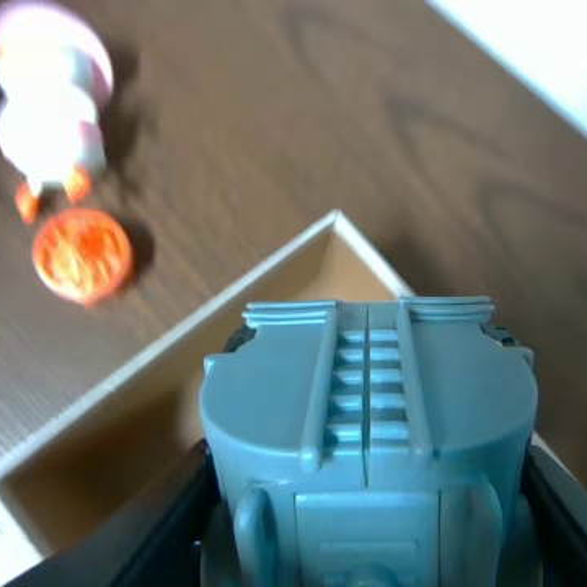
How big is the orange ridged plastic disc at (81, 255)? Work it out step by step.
Physical size ≈ 5.1 cm
Edge pixels: (40, 276), (124, 234)
Size in pixels = √((124 − 40)² + (276 − 234)²) = 94 px
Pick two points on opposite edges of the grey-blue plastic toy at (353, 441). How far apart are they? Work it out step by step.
Physical size ≈ 4.3 cm
Edge pixels: (207, 441), (527, 441)
Size in pixels = 527 − 207 = 320 px
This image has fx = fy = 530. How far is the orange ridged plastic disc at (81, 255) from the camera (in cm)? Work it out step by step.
Depth = focal length × physical size ÷ size in pixels = 530 × 5.1 ÷ 94 = 28.8 cm
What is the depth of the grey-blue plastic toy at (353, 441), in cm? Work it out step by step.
Depth = focal length × physical size ÷ size in pixels = 530 × 4.3 ÷ 320 = 7.1 cm
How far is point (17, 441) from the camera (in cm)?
29.4
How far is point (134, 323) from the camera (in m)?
0.323
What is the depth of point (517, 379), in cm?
8.0
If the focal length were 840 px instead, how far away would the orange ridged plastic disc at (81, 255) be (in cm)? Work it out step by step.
Depth = focal length × physical size ÷ size in pixels = 840 × 5.1 ÷ 94 = 45.6 cm
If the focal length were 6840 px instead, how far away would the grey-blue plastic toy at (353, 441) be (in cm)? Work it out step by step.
Depth = focal length × physical size ÷ size in pixels = 6840 × 4.3 ÷ 320 = 91.9 cm
